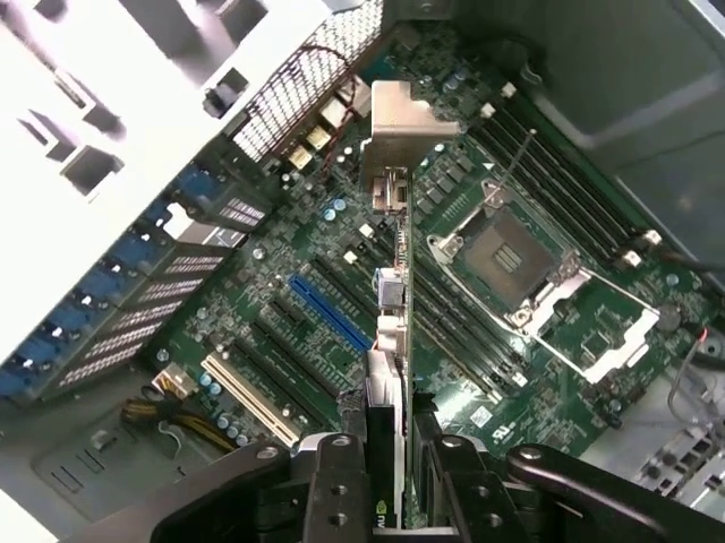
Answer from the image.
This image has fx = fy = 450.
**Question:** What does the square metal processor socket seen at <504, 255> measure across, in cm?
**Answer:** 5.7 cm

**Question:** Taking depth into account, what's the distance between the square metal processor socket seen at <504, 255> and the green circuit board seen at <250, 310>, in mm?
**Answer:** 185 mm

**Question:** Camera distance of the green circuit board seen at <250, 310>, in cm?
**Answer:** 31.7 cm

